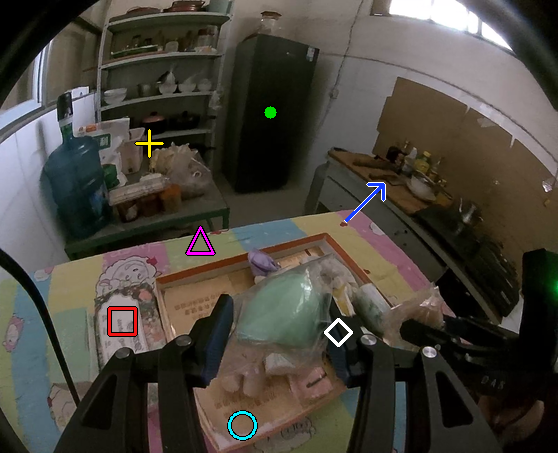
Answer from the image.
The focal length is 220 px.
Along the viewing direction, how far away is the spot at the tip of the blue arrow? 0.895 metres
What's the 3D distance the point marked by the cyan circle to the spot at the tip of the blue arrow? 1.023 metres
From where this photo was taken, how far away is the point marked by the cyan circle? 0.166 metres
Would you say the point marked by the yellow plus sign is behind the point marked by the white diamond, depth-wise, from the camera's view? yes
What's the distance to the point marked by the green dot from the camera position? 1.502 metres
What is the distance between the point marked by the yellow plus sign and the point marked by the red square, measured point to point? 1.770 metres
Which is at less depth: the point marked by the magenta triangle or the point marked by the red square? the point marked by the red square
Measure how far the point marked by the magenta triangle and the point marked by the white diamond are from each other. 0.320 metres
